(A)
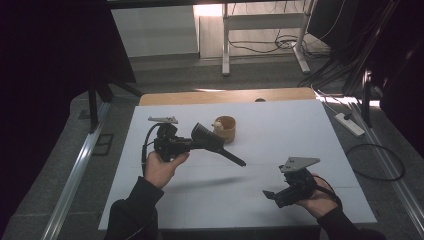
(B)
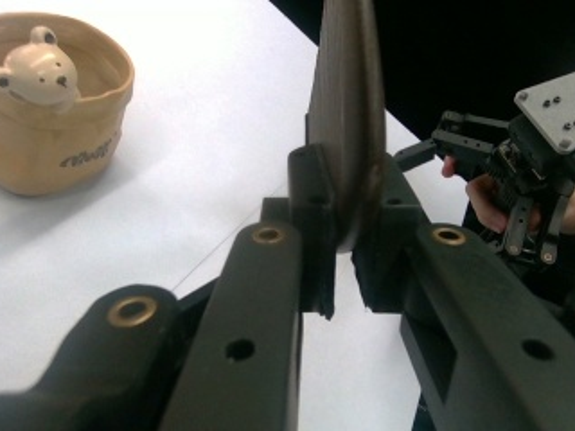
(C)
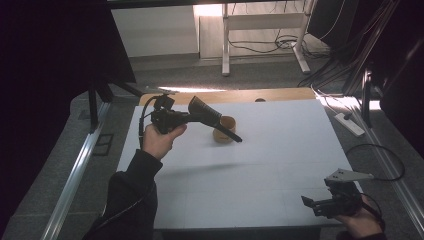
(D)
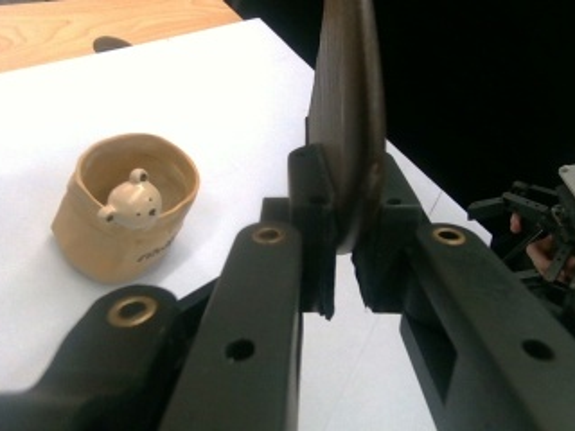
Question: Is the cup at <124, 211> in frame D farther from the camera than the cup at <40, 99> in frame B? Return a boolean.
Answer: true

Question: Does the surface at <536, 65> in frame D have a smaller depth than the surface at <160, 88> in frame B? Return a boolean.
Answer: false

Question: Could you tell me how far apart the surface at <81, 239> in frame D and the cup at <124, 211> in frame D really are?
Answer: roughly 0.059 m

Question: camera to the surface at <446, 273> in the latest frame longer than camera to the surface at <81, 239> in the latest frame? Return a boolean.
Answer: false

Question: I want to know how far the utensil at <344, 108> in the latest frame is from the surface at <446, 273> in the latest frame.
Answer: roughly 0.038 m

